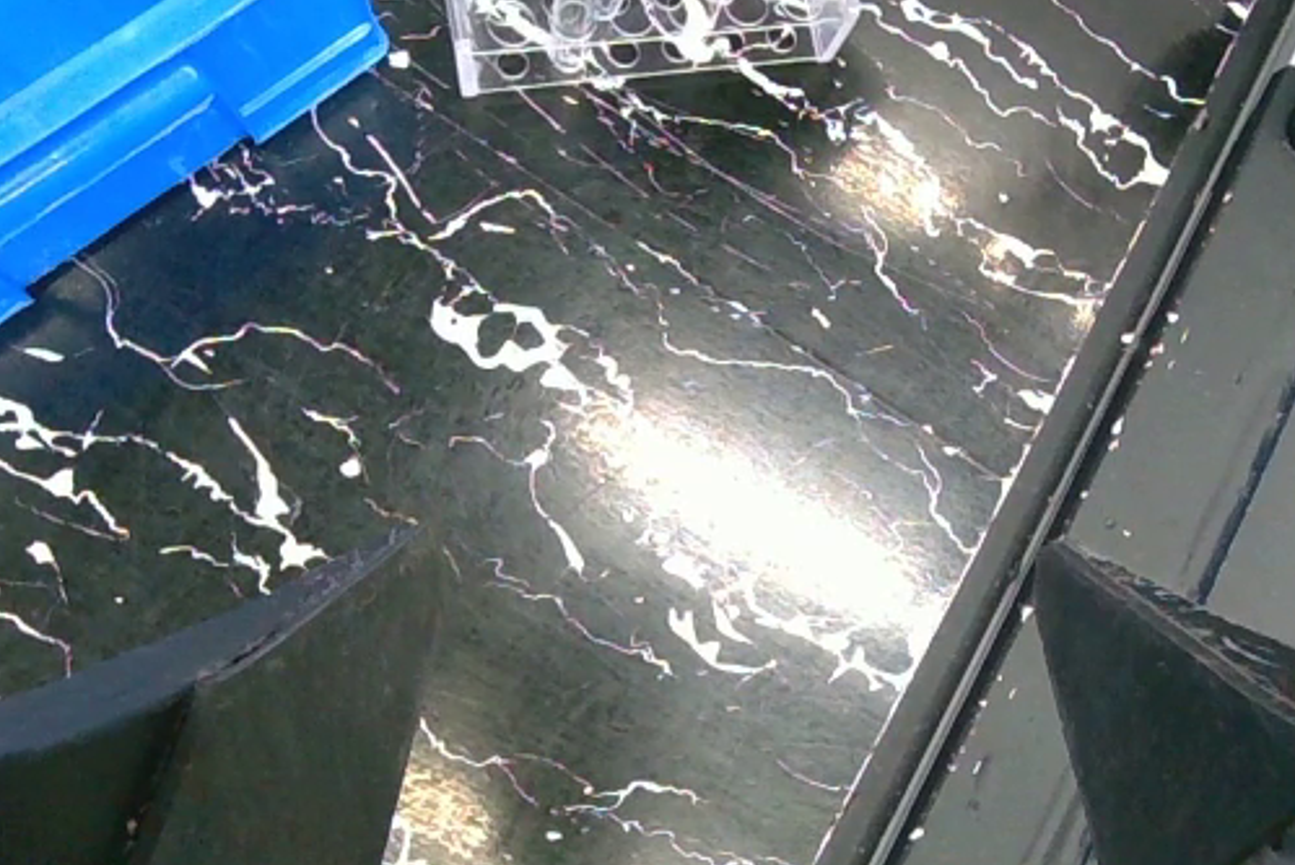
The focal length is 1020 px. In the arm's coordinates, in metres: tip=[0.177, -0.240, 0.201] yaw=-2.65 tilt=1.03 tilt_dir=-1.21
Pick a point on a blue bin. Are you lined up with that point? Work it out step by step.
Blue bin: pixel (115, 89)
Spot straight below the gripper: (623, 571)
Error right in the picture ≈ -0.132 m
Error up in the picture ≈ 0.110 m
Picture right, in the arm's axes = (cos(yaw), sin(yaw)) = (cos(-2.65), sin(-2.65)) = (-0.882, -0.472)
Picture up, in the arm's axes = (-sin(yaw), cos(yaw)) = (0.472, -0.882)
Move = error right * picture right + error up * picture up = -0.132 * (-0.882, -0.472) + 0.110 * (0.472, -0.882) = (0.168, -0.035) m
Goal = tip + move = (0.177, -0.240) + (0.168, -0.035) = (0.345, -0.275) m
Distance to move = sqrt(0.168^2 + (-0.035)^2) = 0.172 m
Lined up (within 0.02 m)? 0.172 >= 0.02, so no
